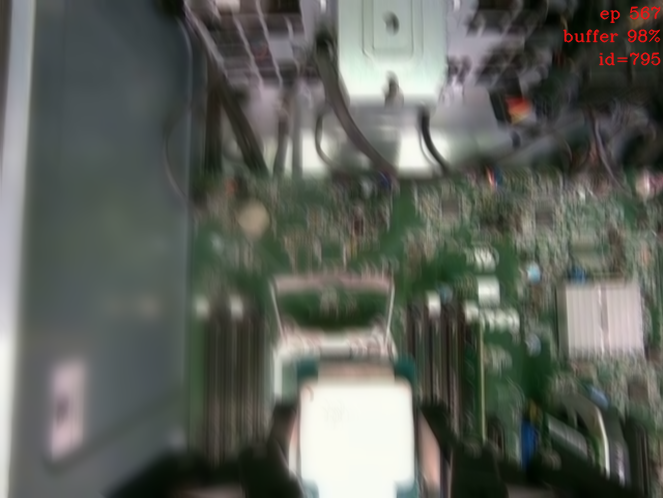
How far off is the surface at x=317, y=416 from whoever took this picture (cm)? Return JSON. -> {"result_cm": 14.8}
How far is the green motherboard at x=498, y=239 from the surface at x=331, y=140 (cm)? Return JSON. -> {"result_cm": 12.5}
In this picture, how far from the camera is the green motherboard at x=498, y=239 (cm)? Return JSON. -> {"result_cm": 25.3}
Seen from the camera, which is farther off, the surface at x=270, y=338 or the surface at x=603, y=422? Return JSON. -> {"result": "surface at x=270, y=338"}
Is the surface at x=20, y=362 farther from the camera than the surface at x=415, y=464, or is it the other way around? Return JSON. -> {"result": "surface at x=415, y=464"}
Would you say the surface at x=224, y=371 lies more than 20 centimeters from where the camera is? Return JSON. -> {"result": true}
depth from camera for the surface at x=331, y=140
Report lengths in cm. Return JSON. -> {"result_cm": 27.6}
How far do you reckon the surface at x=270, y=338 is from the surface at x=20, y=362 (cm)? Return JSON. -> {"result_cm": 15.0}
